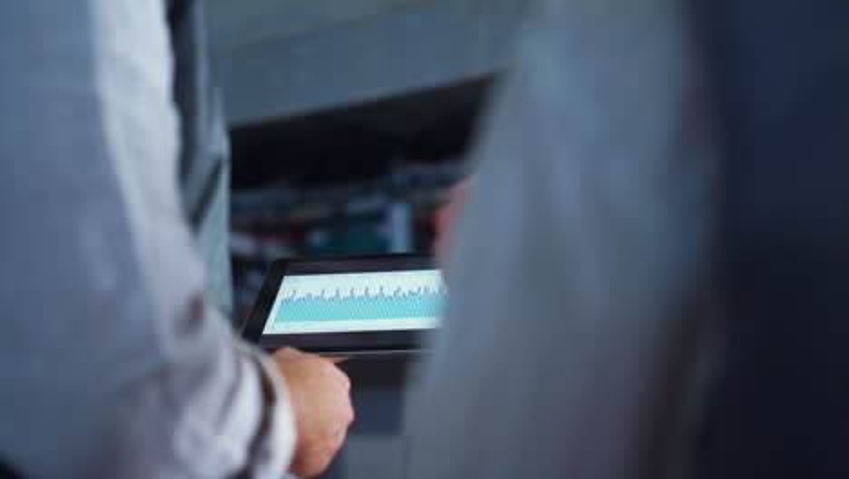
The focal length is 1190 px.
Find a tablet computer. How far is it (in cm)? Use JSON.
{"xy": [349, 303], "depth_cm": 112.7}
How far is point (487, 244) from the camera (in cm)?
73.1
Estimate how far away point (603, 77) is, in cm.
71.6
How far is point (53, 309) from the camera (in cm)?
77.2
